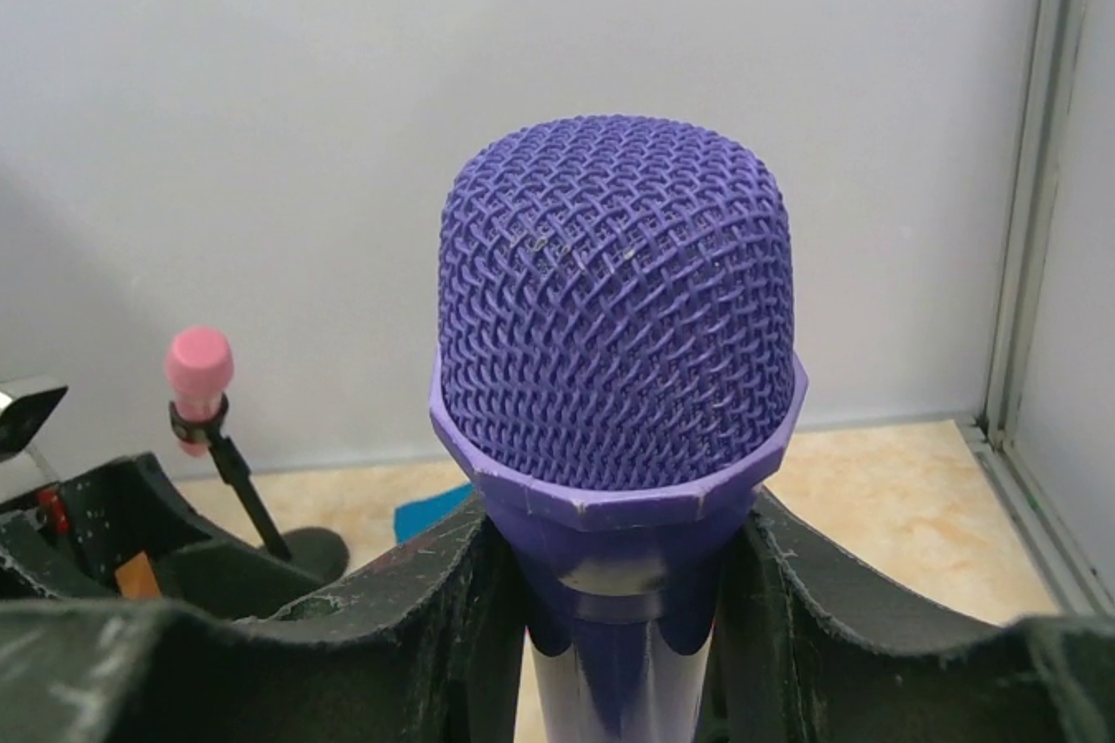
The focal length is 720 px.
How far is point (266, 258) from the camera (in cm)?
76.7
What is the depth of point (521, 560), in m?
0.100
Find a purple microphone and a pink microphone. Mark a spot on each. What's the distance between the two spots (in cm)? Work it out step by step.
Purple microphone: pixel (616, 390), depth: about 7.8 cm
Pink microphone: pixel (199, 365), depth: about 51.9 cm
Difference in the image plane: about 32.4 cm
Depth difference = 51.9 - 7.8 = 44.1 cm
Total distance = sqrt(difference in the image plane^2 + depth difference^2) = sqrt(32.4^2 + 44.1^2) = 54.7 cm
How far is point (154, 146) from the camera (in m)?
0.709
